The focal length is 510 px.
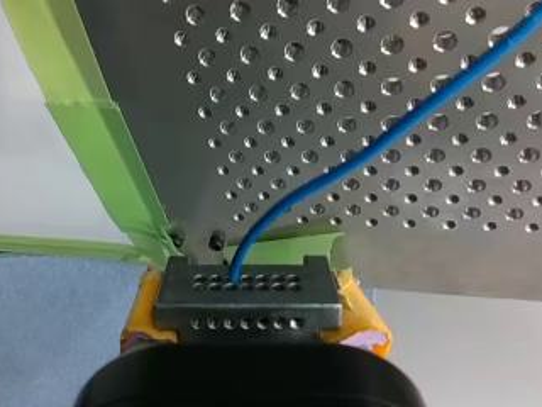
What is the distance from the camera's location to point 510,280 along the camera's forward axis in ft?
1.05

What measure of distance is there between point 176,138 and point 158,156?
22 mm

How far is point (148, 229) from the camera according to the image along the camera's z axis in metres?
0.35

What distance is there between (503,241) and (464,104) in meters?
0.10

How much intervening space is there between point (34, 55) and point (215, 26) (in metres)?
0.10

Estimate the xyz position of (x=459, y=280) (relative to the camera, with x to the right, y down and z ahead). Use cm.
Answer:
(11.9, 4.9, 33.0)

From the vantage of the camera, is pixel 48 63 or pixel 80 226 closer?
pixel 48 63

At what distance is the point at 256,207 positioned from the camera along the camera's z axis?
1.029ft

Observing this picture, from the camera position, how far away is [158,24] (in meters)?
0.23

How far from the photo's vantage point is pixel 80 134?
294mm

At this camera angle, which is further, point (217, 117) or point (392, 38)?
point (217, 117)

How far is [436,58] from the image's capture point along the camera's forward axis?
0.22 metres

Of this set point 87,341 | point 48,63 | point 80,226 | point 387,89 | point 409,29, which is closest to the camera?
point 409,29

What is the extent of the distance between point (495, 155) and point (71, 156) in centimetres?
23.9

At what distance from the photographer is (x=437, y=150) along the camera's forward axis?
256 millimetres

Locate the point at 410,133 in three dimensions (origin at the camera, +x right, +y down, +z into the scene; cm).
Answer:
(6.7, -3.4, 25.2)

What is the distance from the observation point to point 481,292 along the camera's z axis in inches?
13.17
